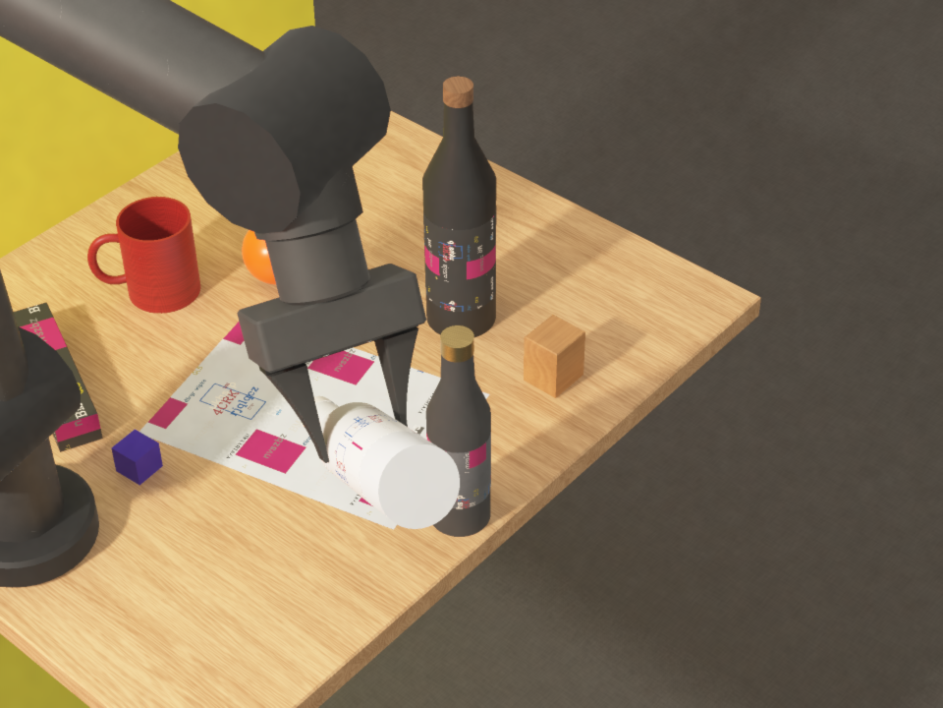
> For a 0.12 metres opening, is the block at (x=137, y=456) narrow enough? Write 1 for yes and 0 for no.
1
> The block at (x=137, y=456) is how far from the camera in metres? Tell me briefly.
I'd say 1.72 metres.
